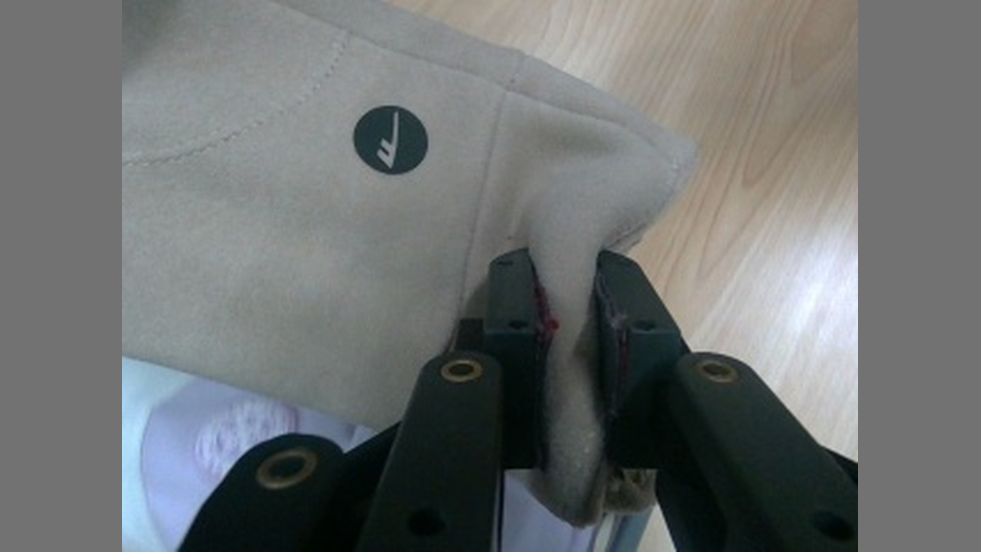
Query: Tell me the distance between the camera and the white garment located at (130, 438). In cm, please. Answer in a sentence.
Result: In this image, the depth of the white garment located at (130, 438) is roughly 16.5 centimetres.
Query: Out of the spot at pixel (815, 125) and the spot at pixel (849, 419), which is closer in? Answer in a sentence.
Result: Of the spot at pixel (815, 125) and the spot at pixel (849, 419), the lower depth value goes to the spot at pixel (849, 419).
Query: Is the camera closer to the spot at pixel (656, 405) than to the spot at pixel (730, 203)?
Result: Yes
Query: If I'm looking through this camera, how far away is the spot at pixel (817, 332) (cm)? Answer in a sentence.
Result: Seen from the camera, the spot at pixel (817, 332) lies at a depth of 20.2 centimetres.
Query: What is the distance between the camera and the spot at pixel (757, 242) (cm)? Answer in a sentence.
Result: From the viewpoint of this photo, the spot at pixel (757, 242) is 21.6 centimetres away.
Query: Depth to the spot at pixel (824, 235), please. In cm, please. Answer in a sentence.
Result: The distance from the camera to the spot at pixel (824, 235) is 21.1 centimetres.
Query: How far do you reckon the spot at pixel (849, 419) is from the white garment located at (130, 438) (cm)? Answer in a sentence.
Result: The actual distance between the spot at pixel (849, 419) and the white garment located at (130, 438) is close to 26.0 centimetres.
